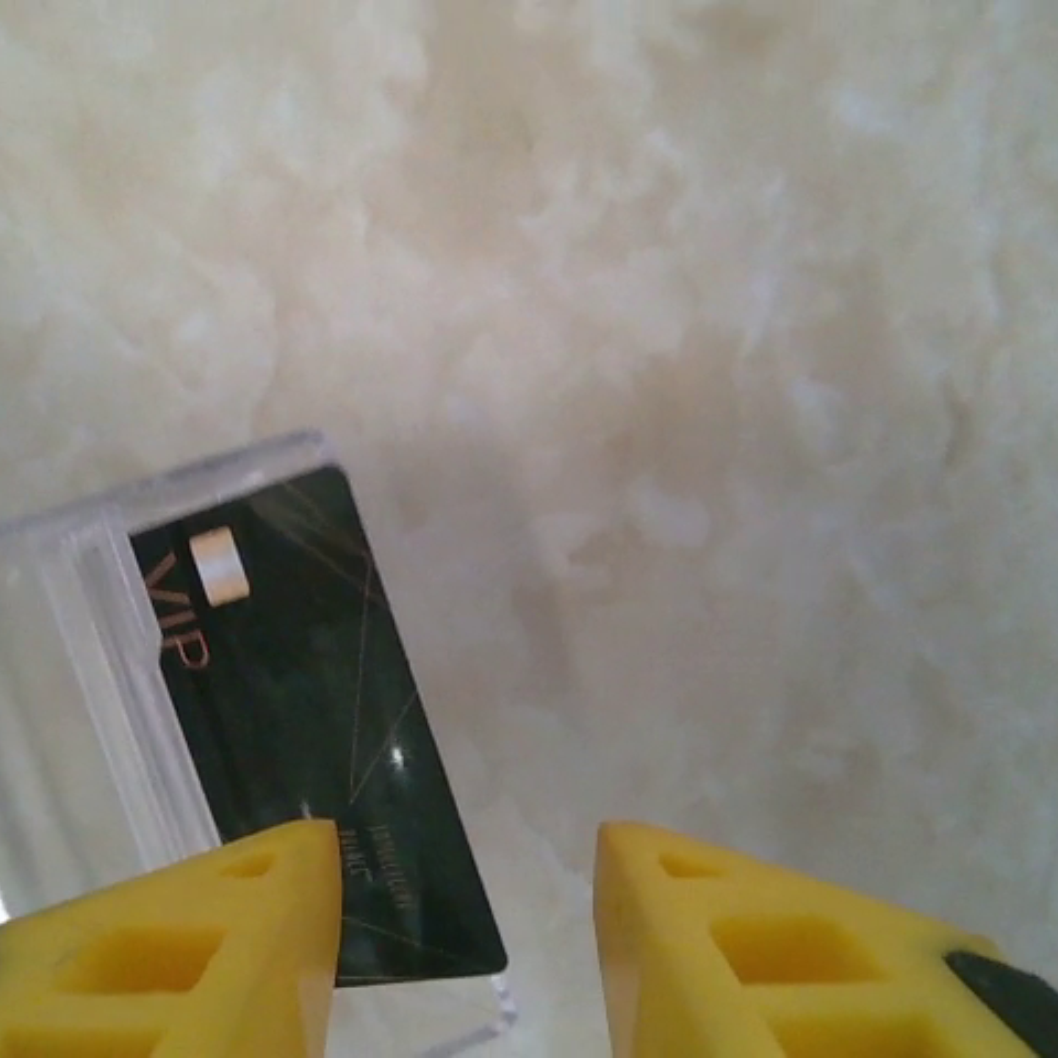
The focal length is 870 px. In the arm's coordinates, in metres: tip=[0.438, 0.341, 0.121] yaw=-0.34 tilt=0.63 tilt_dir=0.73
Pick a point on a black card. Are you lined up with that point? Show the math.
Black card: pixel (300, 706)
Going straight down, the gripper lands at: (374, 790)
Offset right in the picture ~ -0.011 m
Offset up in the picture ~ 0.013 m
Picture right, in the arm's axes = (cos(yaw), sin(yaw)) = (cos(-0.34), sin(-0.34)) = (0.943, -0.333)
Picture up, in the arm's axes = (-sin(yaw), cos(yaw)) = (0.333, 0.943)
Move = offset right * picture right + offset up * picture up = -0.011 * (0.943, -0.333) + 0.013 * (0.333, 0.943) = (-0.006, 0.016) m
Target = tip + move = (0.438, 0.341) + (-0.006, 0.016) = (0.432, 0.357) m
Length of the move = sqrt((-0.006)**2 + 0.016**2) = 0.017 m
Lined up (within 0.02 m)? 0.017 < 0.02, so yes
